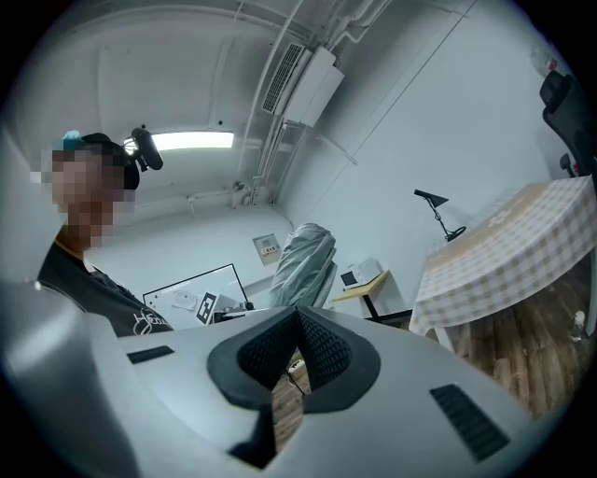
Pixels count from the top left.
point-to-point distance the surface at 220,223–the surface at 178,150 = 142 cm.
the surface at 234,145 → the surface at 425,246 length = 300 cm.
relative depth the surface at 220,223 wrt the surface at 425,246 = 123 cm.
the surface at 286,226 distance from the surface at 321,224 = 92 cm.
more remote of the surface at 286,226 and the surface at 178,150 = The surface at 286,226.
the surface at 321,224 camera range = 239 cm.
